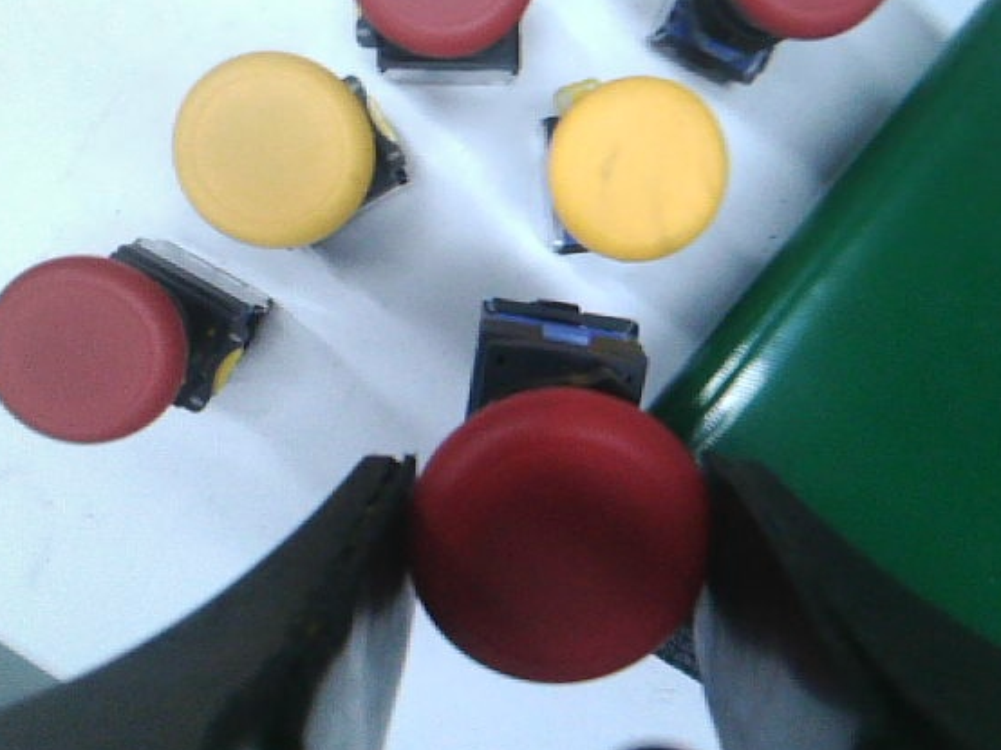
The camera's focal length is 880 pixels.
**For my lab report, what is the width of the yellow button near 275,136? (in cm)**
~3.8 cm

